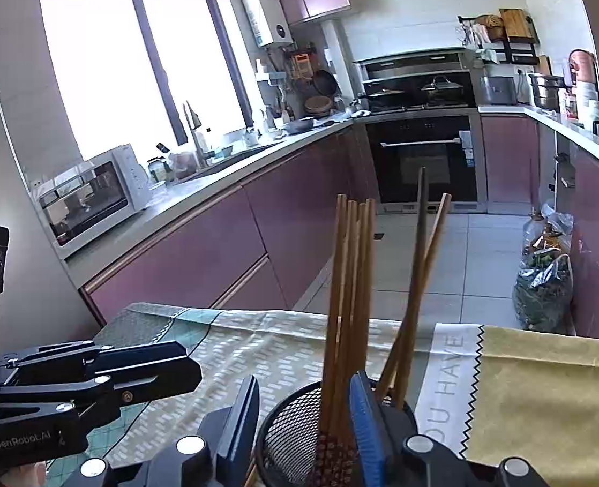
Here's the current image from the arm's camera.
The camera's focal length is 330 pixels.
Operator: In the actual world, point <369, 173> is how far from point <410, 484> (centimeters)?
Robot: 249.7 cm
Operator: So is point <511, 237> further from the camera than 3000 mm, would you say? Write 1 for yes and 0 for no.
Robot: 0
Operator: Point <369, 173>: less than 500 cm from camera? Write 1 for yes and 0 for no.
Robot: 1
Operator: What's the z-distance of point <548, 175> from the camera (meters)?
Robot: 1.430 m
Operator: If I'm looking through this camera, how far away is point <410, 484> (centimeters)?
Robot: 5.8 cm
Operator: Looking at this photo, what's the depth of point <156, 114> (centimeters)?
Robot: 168.8 cm
